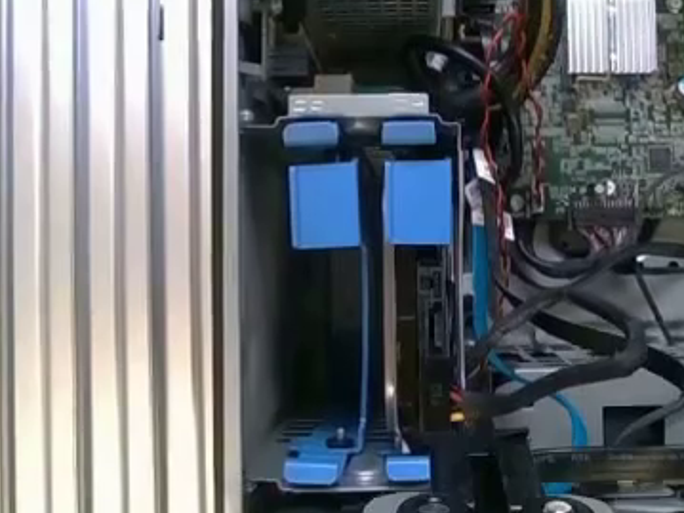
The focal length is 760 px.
Please report the distance between the lens and the spot at pixel <241, 496>. 22.9 centimetres
Figure out whether the spot at pixel <370, 111> or the spot at pixel <101, 370> is nearer the camera. The spot at pixel <370, 111>
Need depth of the spot at pixel <307, 430> from the camera. 28.9 centimetres
Can you tell me which is farther away, the spot at pixel <332, 412> or the spot at pixel <119, 410>? The spot at pixel <119, 410>
What's the z-distance of the spot at pixel <673, 123> from the camera? 36.1 centimetres
What's the spatial distance between the spot at pixel <119, 410> and the spot at pixel <101, 370>? 2.2 centimetres
I'd like to know the distance between the spot at pixel <307, 430> and the spot at pixel <332, 412>. 3.4 centimetres
How far is the spot at pixel <370, 111> away from the spot at pixel <241, 496>? 12.3 centimetres
